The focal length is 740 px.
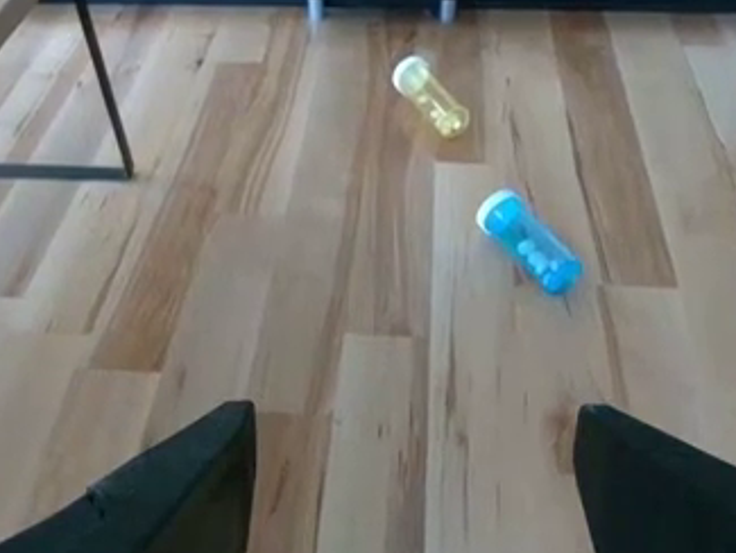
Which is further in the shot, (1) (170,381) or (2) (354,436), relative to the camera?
(1) (170,381)

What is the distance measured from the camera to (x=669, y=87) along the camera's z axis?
0.53 metres

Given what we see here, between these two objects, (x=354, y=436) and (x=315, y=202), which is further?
(x=315, y=202)

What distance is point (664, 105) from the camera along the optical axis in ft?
1.69

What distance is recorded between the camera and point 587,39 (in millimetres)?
579

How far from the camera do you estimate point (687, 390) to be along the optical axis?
352mm

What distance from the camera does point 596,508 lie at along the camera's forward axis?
0.10m

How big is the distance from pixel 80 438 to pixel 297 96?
295mm

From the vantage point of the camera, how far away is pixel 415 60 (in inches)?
20.17

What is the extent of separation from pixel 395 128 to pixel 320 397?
0.729 ft

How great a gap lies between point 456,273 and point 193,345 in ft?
0.48

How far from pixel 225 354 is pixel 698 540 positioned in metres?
0.32

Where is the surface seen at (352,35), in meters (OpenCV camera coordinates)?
(-0.013, -0.191, 0.592)

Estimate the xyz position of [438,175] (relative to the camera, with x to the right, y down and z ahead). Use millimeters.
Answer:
(44, -63, 467)

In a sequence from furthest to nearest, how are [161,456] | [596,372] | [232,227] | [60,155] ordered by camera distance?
1. [60,155]
2. [232,227]
3. [596,372]
4. [161,456]

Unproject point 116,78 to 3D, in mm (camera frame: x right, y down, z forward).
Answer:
(-189, -149, 556)

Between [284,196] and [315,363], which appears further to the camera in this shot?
[284,196]

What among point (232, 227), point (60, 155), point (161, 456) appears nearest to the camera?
point (161, 456)

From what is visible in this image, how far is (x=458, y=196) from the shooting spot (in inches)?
17.90

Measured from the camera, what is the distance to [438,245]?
0.42 meters

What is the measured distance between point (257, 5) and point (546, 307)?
1.275 ft

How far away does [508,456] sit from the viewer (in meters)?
0.33

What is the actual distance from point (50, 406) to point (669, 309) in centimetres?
31.9
